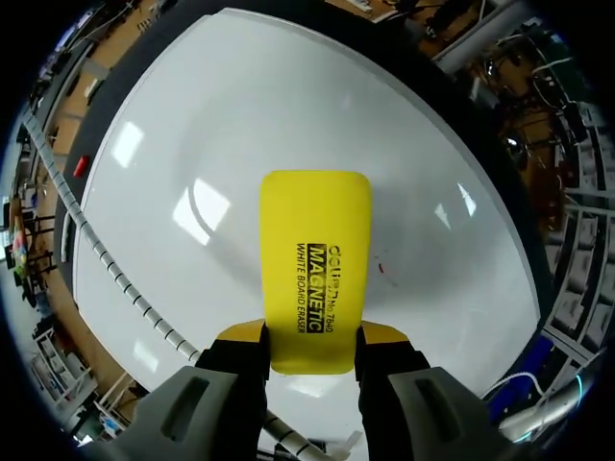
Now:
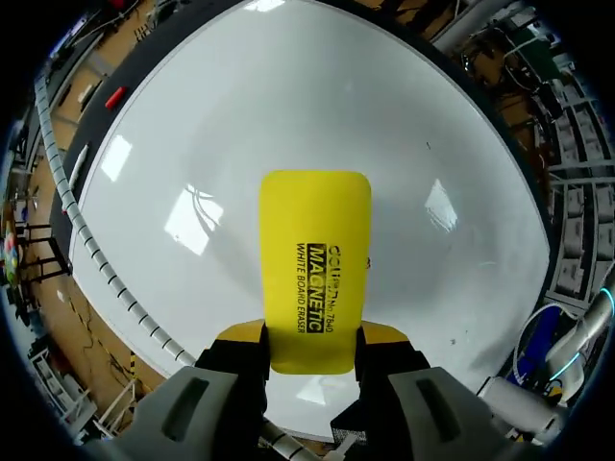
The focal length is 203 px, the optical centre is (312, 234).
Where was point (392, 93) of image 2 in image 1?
hidden
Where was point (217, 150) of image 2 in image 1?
[156, 268]
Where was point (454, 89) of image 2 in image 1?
[456, 156]
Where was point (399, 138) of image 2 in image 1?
hidden
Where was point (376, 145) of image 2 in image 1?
hidden
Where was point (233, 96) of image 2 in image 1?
[158, 207]
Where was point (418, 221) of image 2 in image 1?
hidden
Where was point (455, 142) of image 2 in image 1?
[429, 252]
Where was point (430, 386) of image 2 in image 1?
on the gripper
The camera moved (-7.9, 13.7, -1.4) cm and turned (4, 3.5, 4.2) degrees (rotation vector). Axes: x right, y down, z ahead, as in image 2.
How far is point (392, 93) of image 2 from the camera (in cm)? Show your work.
Same point in image 1: hidden, so can't triangulate
Depth ≈ 17.7 cm
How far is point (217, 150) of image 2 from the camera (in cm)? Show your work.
Same point in image 1: (156, 268)
Lens distortion: too large to triangulate
Depth ≈ 16.3 cm
